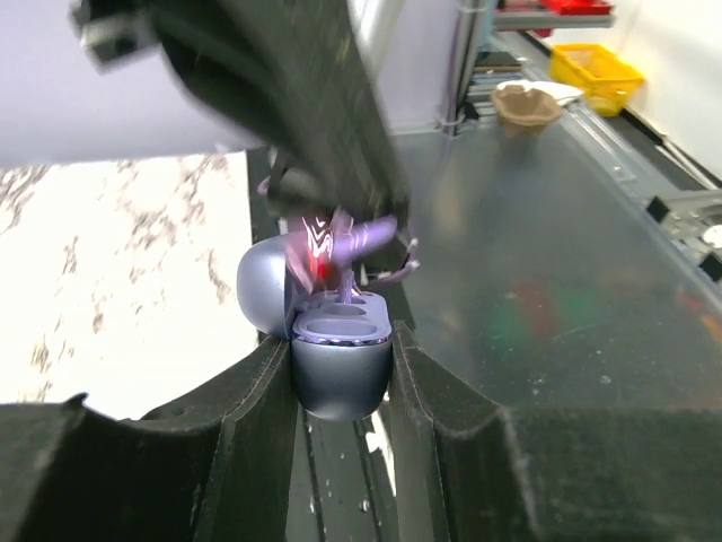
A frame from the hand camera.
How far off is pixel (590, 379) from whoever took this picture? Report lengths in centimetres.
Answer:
around 43.1cm
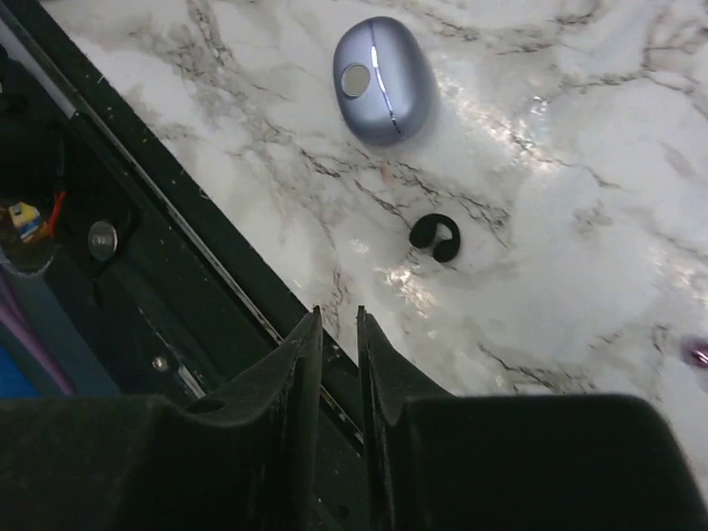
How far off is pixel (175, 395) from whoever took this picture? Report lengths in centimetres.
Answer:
around 30.1cm
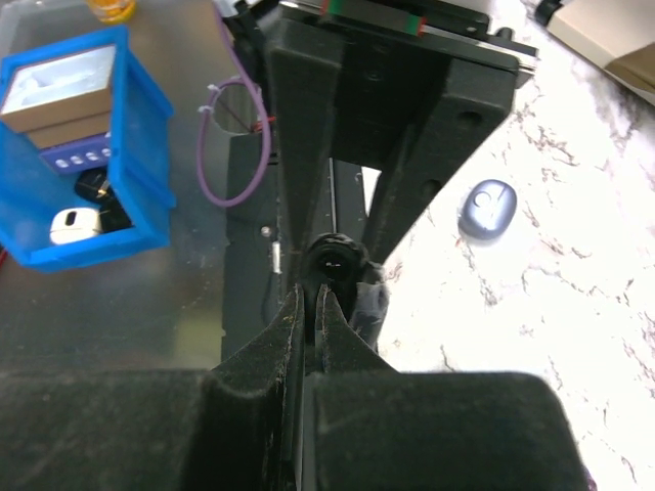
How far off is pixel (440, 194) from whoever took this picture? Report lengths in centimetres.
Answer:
around 43.4cm
